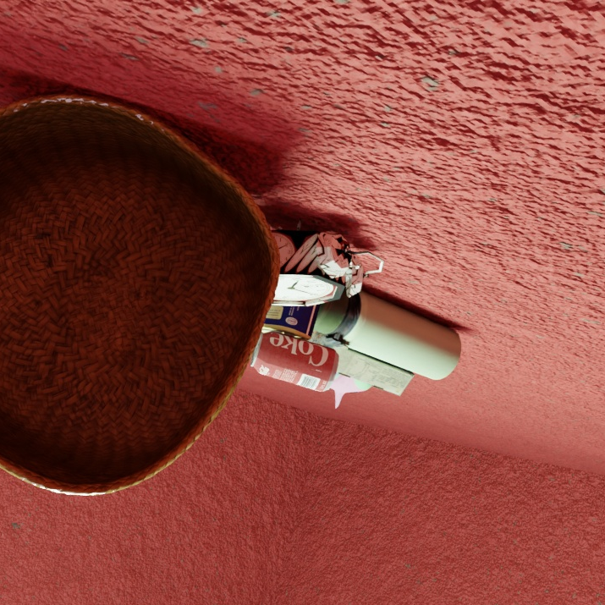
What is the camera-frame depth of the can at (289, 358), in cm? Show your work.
Edges: (255, 349), (336, 373)
Real size parallel to the image plane: about 10.1 cm
Apparent size = sqrt((336 - 255)^2 + (373 - 349)^2) = 84 px
Focal length: about 780 px
Distance from the camera = focal length * real size / apparent size = 780 * 10.1 / 84 = 93.8 cm
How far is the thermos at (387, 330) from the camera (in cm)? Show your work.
Edges: (321, 305), (457, 364)
Real size parallel to the image plane: about 19.6 cm
Apparent size = sqrt((457 - 321)^2 + (364 - 305)^2) = 148 px
Distance from the camera = focal length * real size / apparent size = 780 * 19.6 / 148 = 103.3 cm
